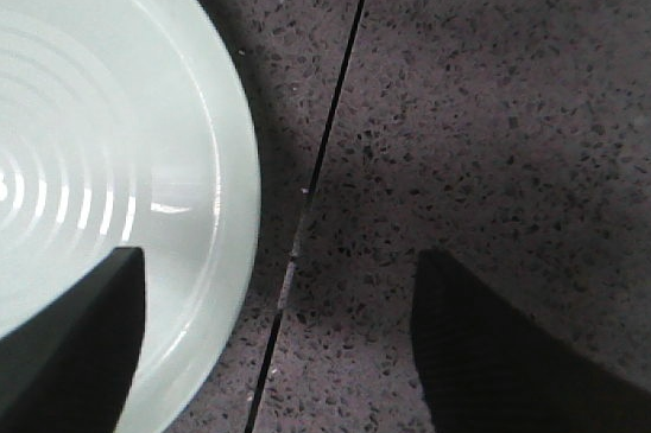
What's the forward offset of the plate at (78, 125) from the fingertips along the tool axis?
About 7.0 cm.
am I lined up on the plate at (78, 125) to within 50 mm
No.
